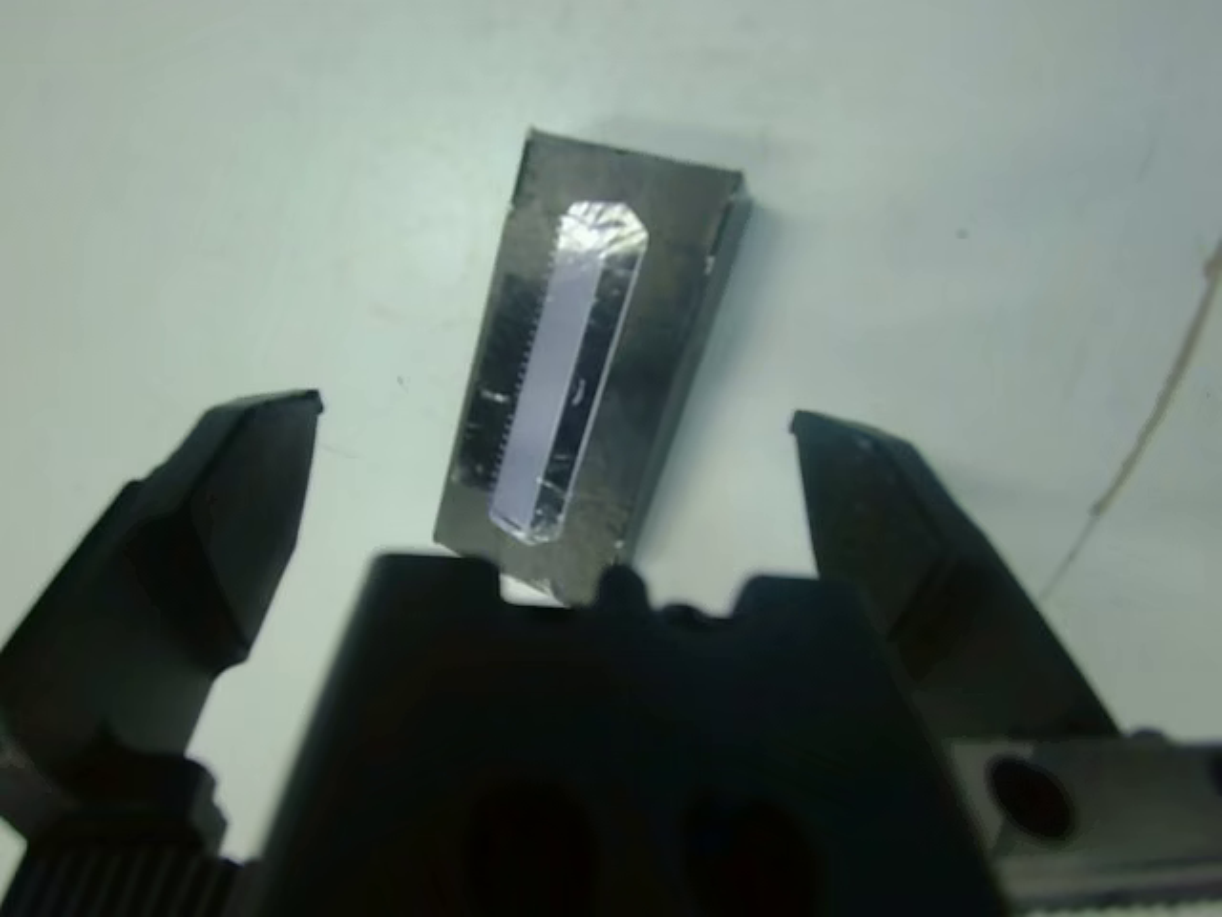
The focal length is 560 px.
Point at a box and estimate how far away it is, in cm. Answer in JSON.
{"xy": [617, 239], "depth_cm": 14.4}
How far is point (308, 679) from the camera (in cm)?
24.2
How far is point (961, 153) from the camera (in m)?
0.133
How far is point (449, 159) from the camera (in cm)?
18.2
